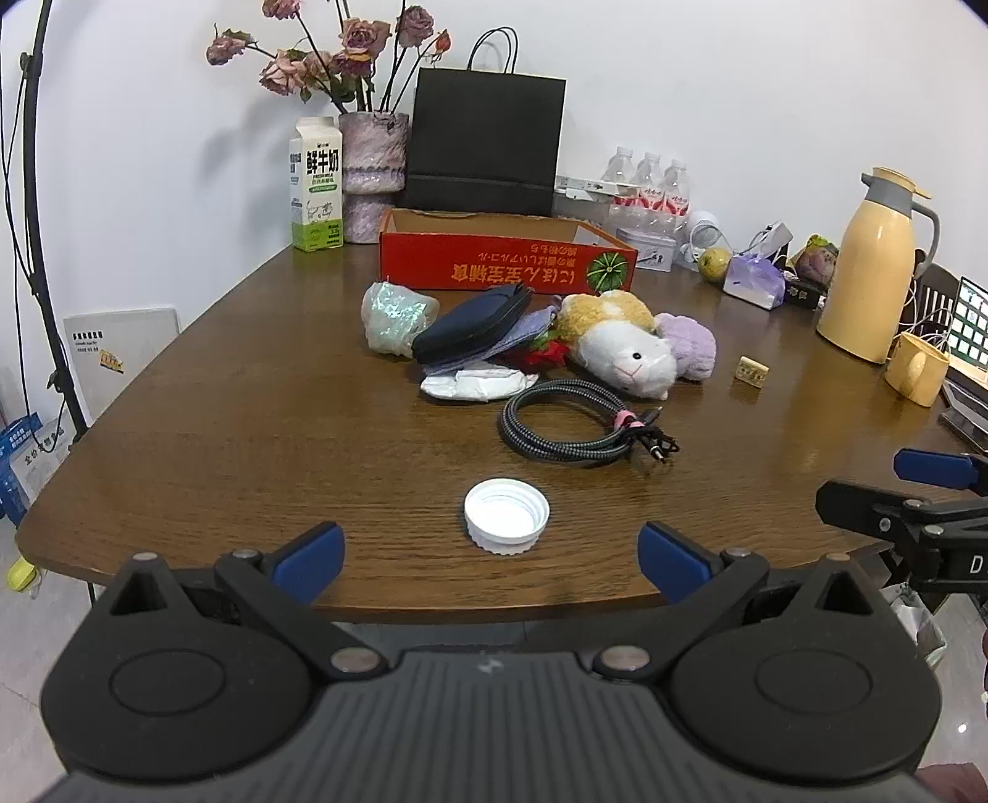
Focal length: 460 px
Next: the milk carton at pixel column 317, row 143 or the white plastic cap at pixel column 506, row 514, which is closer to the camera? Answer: It looks like the white plastic cap is nearer.
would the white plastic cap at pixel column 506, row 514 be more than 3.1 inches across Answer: No.
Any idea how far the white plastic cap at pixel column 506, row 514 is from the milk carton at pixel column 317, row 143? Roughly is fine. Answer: It comes to 70 centimeters.
